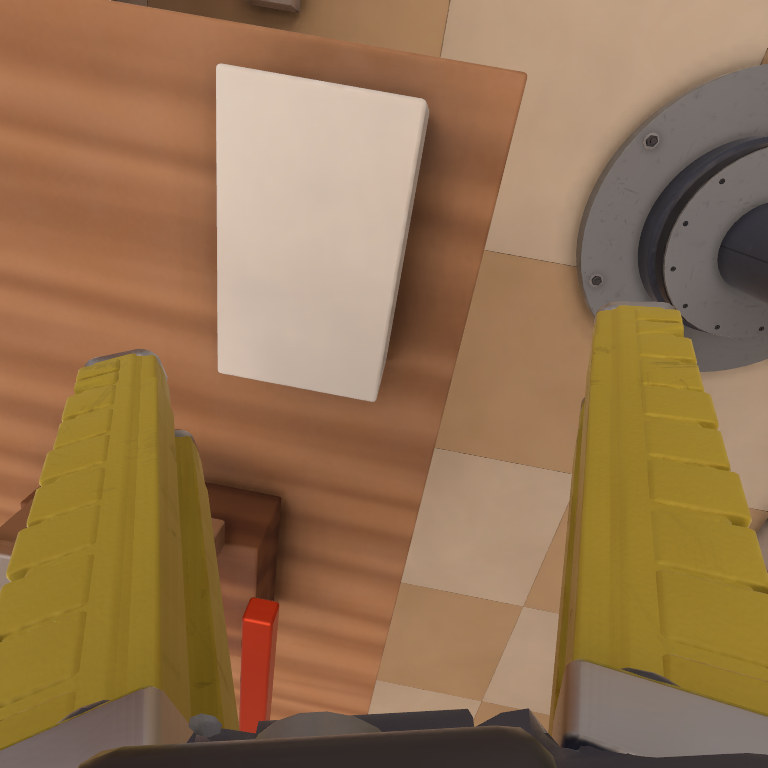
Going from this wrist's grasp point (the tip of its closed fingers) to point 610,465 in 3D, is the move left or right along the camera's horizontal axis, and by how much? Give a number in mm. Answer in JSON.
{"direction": "right", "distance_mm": 40}

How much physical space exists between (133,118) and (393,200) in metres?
0.145

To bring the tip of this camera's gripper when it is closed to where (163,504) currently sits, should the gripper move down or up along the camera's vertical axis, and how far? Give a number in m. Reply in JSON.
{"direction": "down", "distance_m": 0.022}

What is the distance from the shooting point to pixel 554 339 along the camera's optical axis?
102.5cm

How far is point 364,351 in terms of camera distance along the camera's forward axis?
221mm

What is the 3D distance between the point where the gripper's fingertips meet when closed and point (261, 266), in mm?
96

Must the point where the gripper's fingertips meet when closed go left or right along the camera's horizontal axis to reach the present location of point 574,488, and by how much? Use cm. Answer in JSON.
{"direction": "right", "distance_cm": 4.8}

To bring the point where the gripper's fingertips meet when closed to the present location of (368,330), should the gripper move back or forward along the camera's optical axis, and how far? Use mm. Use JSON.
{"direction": "forward", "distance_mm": 69}

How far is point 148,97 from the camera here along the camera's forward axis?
0.749 ft

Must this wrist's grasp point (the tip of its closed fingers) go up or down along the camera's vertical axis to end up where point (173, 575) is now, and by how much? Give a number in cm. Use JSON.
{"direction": "down", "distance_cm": 3.1}

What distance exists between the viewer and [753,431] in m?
1.072

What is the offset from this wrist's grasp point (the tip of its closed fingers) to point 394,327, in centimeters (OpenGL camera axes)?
(0.7, 3.3, -12.1)

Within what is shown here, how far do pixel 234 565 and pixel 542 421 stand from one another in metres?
0.944

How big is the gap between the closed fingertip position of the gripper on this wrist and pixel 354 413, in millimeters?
151

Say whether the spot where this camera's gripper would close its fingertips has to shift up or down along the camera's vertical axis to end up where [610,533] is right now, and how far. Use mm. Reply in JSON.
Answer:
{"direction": "down", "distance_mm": 21}

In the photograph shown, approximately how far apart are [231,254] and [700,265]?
862 millimetres

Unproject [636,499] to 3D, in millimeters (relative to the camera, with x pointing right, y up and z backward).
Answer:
(39, -18, -74)

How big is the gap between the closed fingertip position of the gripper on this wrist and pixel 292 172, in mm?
102

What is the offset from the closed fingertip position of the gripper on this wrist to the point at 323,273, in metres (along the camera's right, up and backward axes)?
(-0.025, 0.049, -0.060)

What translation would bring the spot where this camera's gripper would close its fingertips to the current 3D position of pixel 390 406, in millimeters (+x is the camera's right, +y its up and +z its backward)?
(5, -13, -144)
